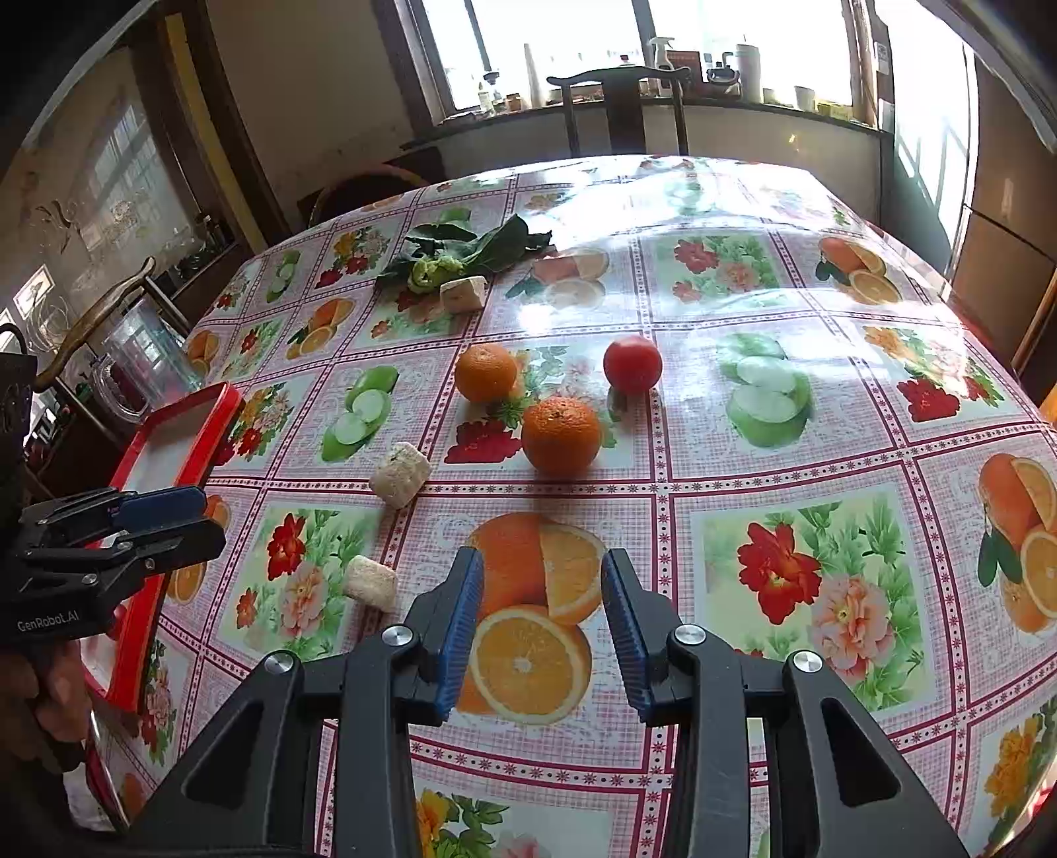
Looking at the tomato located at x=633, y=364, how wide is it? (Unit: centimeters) 3.1 cm
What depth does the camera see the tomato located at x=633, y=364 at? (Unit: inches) 7.9 in
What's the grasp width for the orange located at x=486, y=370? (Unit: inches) 1.4 in
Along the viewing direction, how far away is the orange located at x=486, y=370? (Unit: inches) 8.5 in
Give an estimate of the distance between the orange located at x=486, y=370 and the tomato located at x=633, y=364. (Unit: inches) 3.1 in
